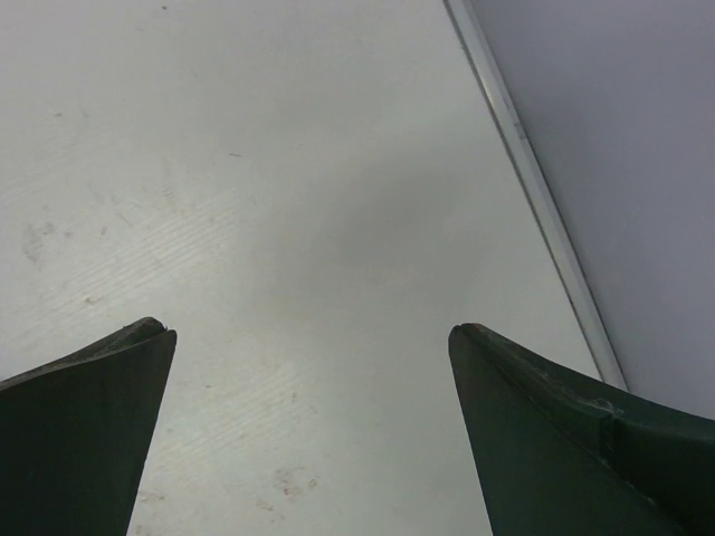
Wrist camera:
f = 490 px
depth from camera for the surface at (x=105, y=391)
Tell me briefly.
4.0 inches or so.

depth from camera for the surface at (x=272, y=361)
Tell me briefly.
13.8 inches or so.

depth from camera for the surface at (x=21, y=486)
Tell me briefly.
2.8 inches or so.

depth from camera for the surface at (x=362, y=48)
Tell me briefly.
13.3 inches or so.

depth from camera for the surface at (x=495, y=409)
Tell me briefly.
4.6 inches or so.

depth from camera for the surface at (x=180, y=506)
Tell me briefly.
13.9 inches or so.

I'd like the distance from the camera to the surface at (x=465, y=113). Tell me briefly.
About 14.0 inches from the camera.

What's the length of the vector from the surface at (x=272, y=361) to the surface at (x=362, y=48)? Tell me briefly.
roughly 9.1 inches

